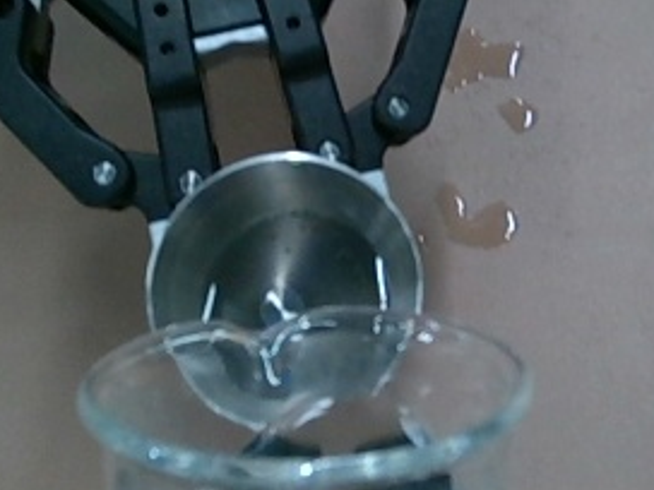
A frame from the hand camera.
Could you estimate how far point (162, 8) is from the camera in inches? -> Somewhere near 7.9 inches.
please estimate depth for point (470, 44)
Give it in inches. -> Depth: 14.0 inches.
Please determine how far apart point (470, 44) and point (162, 8) are. Give it in inches. -> Looks like 7.2 inches.
Camera distance of point (152, 342) in inches? -> Its depth is about 6.1 inches.
